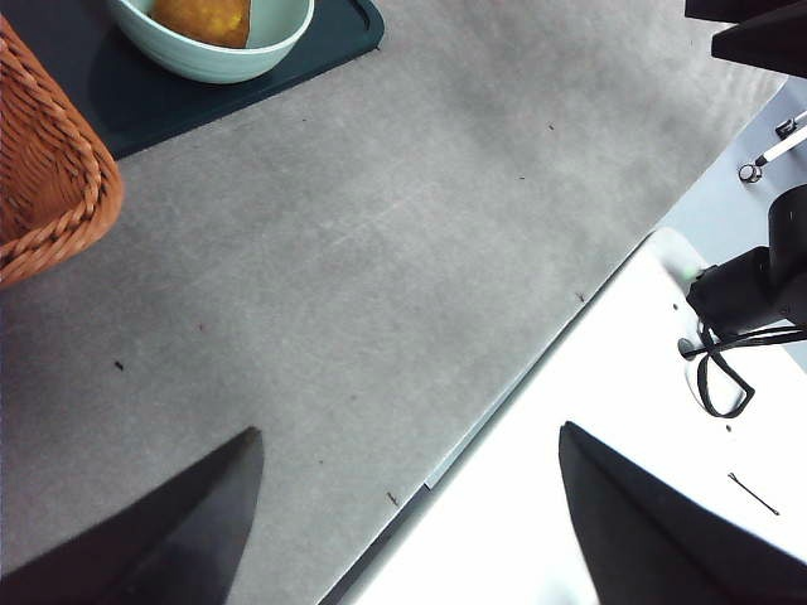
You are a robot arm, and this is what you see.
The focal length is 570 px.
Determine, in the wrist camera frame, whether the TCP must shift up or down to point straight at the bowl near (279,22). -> up
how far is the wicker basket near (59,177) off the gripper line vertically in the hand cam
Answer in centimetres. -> 3 centimetres up
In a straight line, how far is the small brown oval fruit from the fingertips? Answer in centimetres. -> 30 centimetres
